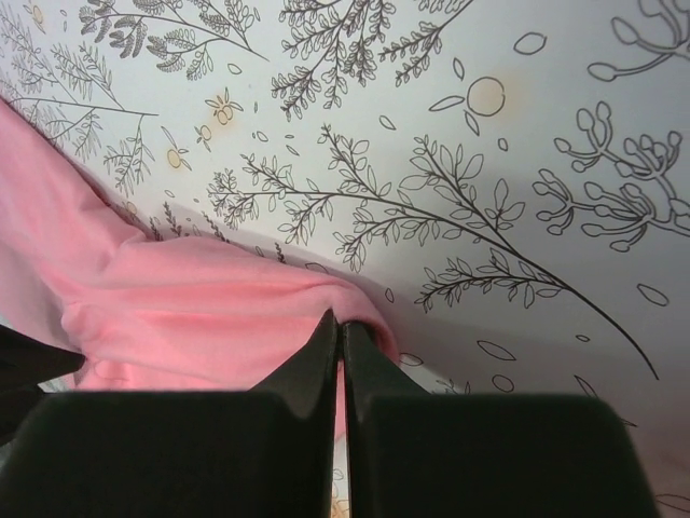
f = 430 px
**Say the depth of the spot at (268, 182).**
I'd say 153 millimeters.

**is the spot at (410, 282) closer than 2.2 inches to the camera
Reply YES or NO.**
NO

